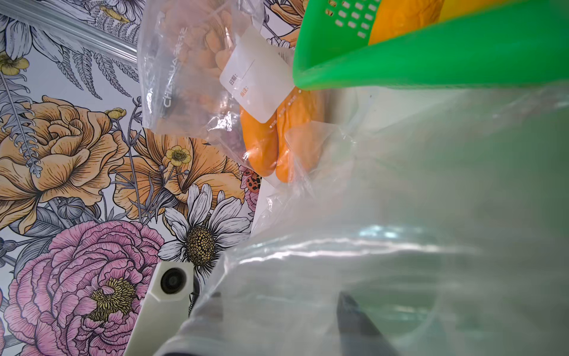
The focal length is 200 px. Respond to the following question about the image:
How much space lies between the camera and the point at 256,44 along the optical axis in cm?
21.5

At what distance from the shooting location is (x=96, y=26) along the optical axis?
0.523 meters

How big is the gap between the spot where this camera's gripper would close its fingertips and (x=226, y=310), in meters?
0.083

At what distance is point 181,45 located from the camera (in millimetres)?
213

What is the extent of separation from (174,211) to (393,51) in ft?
1.981

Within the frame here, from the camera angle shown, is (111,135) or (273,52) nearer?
(273,52)

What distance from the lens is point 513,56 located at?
62 millimetres

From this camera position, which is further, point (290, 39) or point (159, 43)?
point (290, 39)

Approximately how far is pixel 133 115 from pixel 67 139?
0.511 ft

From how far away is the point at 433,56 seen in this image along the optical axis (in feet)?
0.251

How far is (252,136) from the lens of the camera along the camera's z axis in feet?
0.936

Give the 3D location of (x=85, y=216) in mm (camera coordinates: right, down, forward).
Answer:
(-479, 69, 492)

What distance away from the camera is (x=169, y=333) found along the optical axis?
0.177m

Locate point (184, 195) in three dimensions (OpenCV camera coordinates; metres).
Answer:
(-0.277, 0.027, 0.580)

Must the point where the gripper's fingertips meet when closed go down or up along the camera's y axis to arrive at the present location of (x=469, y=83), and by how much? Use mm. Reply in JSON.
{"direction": "up", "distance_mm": 87}

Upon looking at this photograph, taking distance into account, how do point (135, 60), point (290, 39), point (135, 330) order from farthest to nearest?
point (135, 60)
point (290, 39)
point (135, 330)

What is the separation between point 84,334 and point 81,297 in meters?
0.078

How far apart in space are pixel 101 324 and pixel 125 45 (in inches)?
26.65

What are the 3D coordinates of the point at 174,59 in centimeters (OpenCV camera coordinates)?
(-11.4, -12.9, 21.7)

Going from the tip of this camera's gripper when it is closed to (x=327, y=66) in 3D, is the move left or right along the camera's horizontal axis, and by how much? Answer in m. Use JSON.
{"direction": "right", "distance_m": 0.030}

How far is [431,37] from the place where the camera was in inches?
3.00

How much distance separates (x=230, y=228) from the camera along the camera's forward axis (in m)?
0.612

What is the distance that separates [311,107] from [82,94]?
0.630 m

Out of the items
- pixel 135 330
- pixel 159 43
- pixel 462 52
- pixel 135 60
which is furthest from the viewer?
pixel 135 60

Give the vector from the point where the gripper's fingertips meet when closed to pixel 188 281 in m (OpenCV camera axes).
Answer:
(-0.089, 0.036, 0.099)

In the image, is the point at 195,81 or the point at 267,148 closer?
the point at 195,81

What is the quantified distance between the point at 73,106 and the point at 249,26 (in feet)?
1.904
